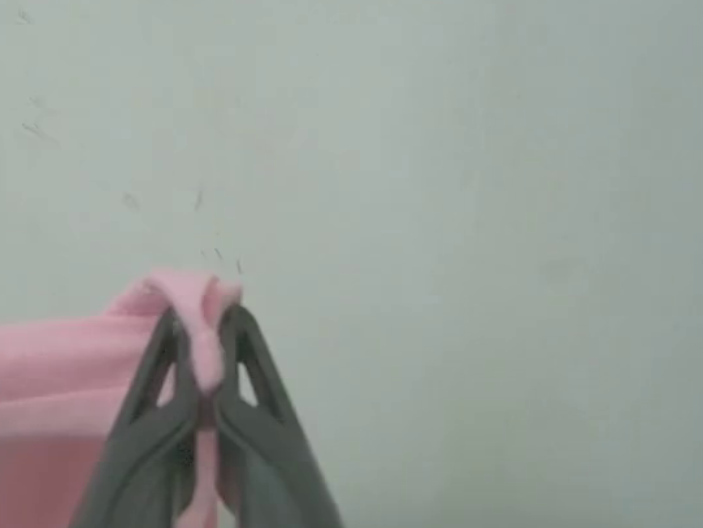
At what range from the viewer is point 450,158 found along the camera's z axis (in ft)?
1.755

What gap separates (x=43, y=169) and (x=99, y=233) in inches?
3.01

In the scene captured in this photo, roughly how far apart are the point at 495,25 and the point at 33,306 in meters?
0.476

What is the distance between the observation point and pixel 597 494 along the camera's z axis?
2.153 feet

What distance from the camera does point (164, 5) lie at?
0.488 meters

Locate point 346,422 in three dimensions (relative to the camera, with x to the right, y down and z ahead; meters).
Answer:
(-0.007, 0.150, 0.631)

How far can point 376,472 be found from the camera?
25.67 inches

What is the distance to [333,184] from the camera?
541mm

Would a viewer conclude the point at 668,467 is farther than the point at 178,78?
Yes

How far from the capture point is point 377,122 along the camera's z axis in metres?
0.524

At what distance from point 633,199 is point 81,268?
468mm

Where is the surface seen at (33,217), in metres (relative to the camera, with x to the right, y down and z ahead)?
(-0.293, -0.042, 0.551)

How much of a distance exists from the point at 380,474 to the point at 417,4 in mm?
430

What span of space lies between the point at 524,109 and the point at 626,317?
19.8cm

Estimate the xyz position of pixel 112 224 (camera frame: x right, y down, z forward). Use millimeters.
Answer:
(-215, -35, 553)

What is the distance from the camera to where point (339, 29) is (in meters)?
0.498

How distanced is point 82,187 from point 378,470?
1.282ft

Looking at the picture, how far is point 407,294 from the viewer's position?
0.581 m

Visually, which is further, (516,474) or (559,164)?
(516,474)

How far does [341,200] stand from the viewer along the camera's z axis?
1.794 feet
